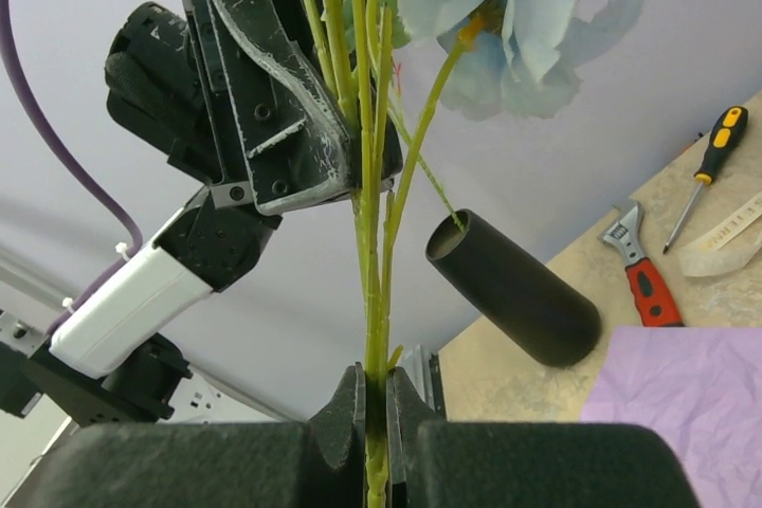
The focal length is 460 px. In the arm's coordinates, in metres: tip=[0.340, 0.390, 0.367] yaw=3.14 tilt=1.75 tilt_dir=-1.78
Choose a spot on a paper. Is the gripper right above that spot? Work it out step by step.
Paper: pixel (721, 386)
Spot straight below the gripper: below the image
Offset right in the image ≈ 0.073 m
Offset up in the image ≈ 0.178 m
Image right, in the arm's axes = (cos(yaw), sin(yaw)) = (cos(3.14), sin(3.14)) = (-1.000, 0.002)
Image up, in the arm's axes = (-sin(yaw), cos(yaw)) = (-0.002, -1.000)
Move = offset right × image right + offset up × image up = 0.073 × (-1.000, 0.002) + 0.178 × (-0.002, -1.000) = (-0.073, -0.178) m
Goal = tip + move = (0.340, 0.390) + (-0.073, -0.178) = (0.267, 0.212) m
Distance to move = √((-0.073)² + (-0.178)²) = 0.192 m
Lined up (within 0.02 m)? 0.192 ≥ 0.02, so no
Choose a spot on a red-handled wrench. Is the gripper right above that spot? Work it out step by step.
Red-handled wrench: pixel (655, 304)
Spot straight below the gripper: below the image
Offset right in the image ≈ 0.083 m
Offset up in the image ≈ 0.288 m
Image right, in the arm's axes = (cos(yaw), sin(yaw)) = (cos(3.14), sin(3.14)) = (-1.000, 0.002)
Image up, in the arm's axes = (-sin(yaw), cos(yaw)) = (-0.002, -1.000)
Move = offset right × image right + offset up × image up = 0.083 × (-1.000, 0.002) + 0.288 × (-0.002, -1.000) = (-0.084, -0.288) m
Goal = tip + move = (0.340, 0.390) + (-0.084, -0.288) = (0.256, 0.102) m
Distance to move = √((-0.084)² + (-0.288)²) = 0.300 m
Lined up (within 0.02 m)? 0.300 ≥ 0.02, so no
